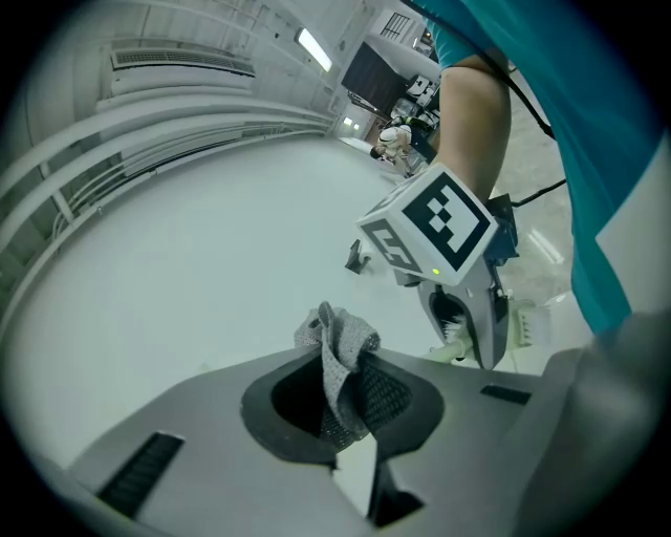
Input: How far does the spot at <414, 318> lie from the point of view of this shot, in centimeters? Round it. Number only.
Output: 86
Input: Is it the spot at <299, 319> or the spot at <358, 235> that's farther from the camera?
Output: spot at <358, 235>
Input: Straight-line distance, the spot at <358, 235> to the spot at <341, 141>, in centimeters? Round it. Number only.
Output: 427
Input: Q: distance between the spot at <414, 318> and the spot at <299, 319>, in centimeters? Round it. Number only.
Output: 67
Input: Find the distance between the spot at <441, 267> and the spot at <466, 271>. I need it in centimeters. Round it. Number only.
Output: 2
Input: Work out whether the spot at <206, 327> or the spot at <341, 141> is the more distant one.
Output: spot at <341, 141>
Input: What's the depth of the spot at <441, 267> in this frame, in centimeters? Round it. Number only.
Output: 8
